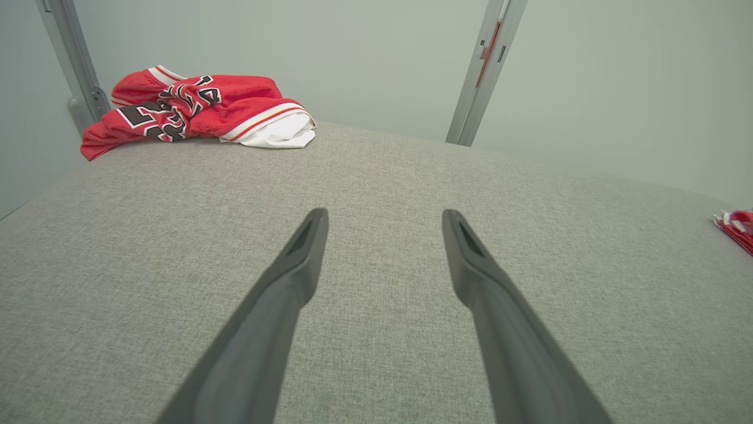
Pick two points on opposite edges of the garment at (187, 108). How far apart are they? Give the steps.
True size ~ 22.6 cm
Edges: (106, 114), (296, 102)
Apparent size = sqrt((296 - 106)**2 + (114 - 102)**2) = 190 px
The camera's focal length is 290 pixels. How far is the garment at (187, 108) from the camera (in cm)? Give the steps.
Depth = focal length * true size / apparent size = 290 * 22.6 / 190 = 34.5 cm
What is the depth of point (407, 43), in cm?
65.5
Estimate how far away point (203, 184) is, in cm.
28.8
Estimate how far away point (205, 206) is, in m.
0.26
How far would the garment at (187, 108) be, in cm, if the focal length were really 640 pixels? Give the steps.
Depth = focal length * true size / apparent size = 640 * 22.6 / 190 = 76.1 cm
